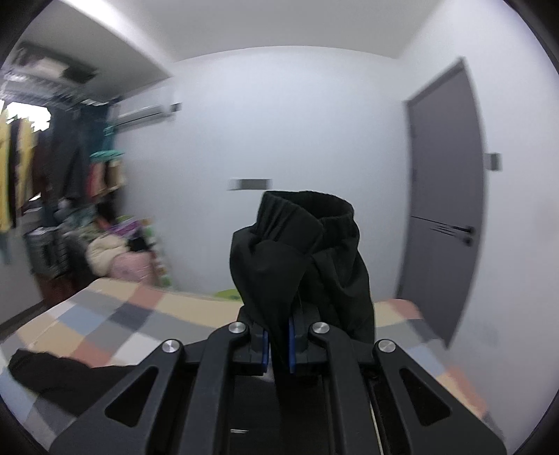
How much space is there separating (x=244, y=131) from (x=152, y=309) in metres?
1.544

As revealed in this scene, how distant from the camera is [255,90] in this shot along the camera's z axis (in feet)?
5.364

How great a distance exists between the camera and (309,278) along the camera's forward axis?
0.094 m

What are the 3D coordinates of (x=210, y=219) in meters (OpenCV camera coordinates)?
(-0.591, -0.114, 1.852)

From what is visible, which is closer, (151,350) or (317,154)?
(151,350)

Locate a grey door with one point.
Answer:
(447, 196)

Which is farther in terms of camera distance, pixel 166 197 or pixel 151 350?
pixel 166 197

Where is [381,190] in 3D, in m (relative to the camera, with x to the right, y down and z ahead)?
(0.918, -0.368, 1.711)

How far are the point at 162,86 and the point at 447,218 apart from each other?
2.808 meters

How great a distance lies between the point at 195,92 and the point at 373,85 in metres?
1.715

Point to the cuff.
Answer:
[307,207]

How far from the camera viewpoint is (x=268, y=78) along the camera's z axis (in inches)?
63.24

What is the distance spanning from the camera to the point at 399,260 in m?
1.805

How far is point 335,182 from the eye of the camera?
173.4 centimetres

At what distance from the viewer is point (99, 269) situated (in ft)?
4.667

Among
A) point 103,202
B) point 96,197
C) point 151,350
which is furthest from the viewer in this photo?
point 103,202

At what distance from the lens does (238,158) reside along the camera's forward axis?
68.86 inches

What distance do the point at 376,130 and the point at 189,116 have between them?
172.3 centimetres

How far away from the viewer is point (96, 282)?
91.6 cm
